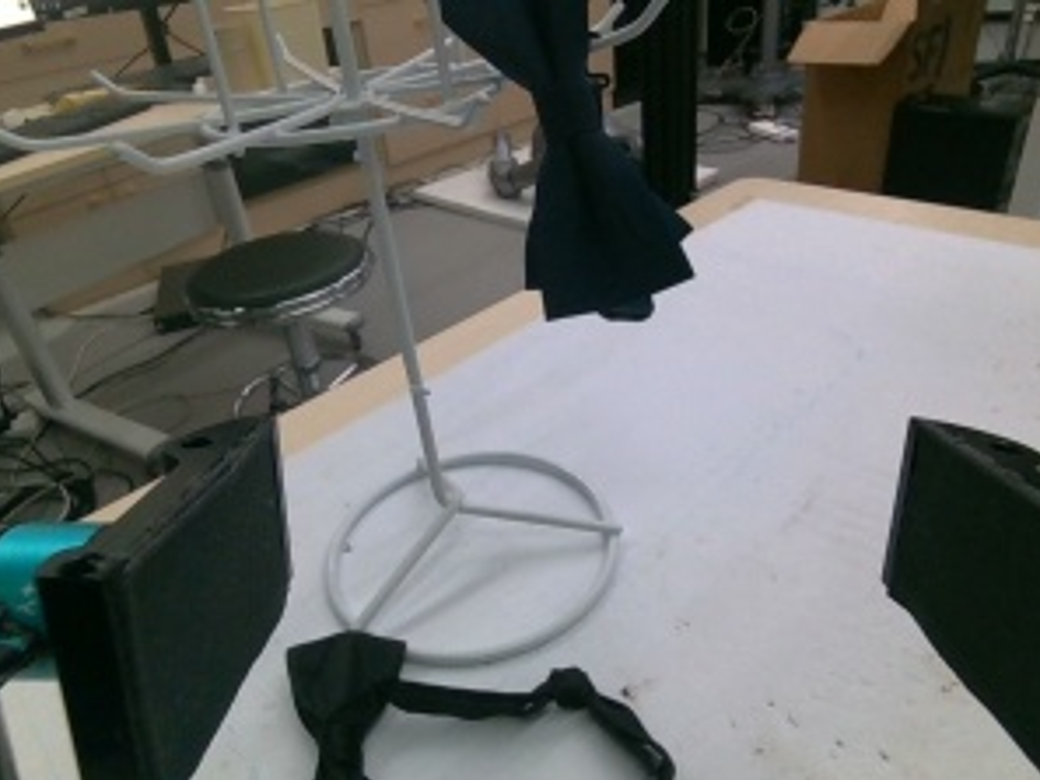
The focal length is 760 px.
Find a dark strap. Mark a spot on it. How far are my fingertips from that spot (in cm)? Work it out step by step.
Where the fingertips would meet: pixel (576, 469), depth ≈ 11.4 cm
Dark strap: pixel (348, 687), depth ≈ 28.6 cm
Ahead = object depth − fingertip depth = 28.6 − 11.4 = 17.2 cm
Right of the fingertips ≈ -7.1 cm
Down from the fingertips ≈ 9.4 cm
Straight-line distance = √(ahead² + right² + down²) = √(17.2² + (-7.1)² + 9.4²) = 20.8 cm
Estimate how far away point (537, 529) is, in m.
0.37
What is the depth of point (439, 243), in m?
2.50
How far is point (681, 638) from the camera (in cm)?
30.4
